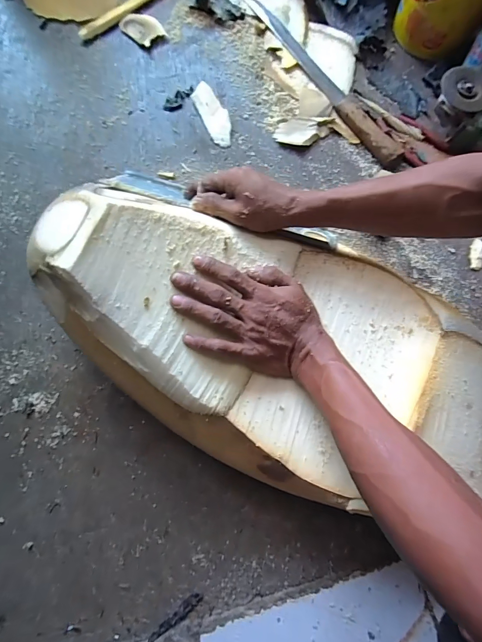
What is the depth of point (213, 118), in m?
0.603
